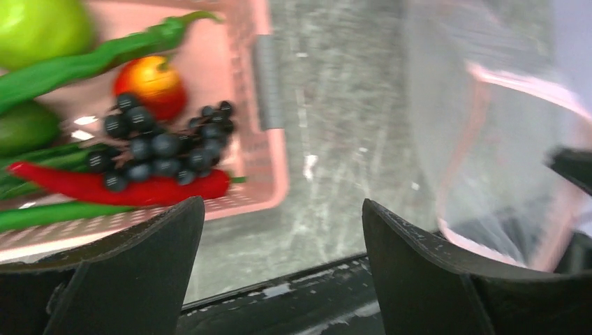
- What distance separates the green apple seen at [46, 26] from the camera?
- about 7.8 inches
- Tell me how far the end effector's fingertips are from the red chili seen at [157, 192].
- about 5.8 inches
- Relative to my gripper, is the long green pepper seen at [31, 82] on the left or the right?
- left
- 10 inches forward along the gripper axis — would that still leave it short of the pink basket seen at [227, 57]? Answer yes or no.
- no
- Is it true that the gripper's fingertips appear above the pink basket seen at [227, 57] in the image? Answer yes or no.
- no
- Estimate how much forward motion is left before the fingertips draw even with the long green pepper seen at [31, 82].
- about 3.3 inches
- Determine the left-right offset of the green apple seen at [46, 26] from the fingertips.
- left: 6.3 inches
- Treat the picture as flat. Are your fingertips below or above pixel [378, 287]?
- above
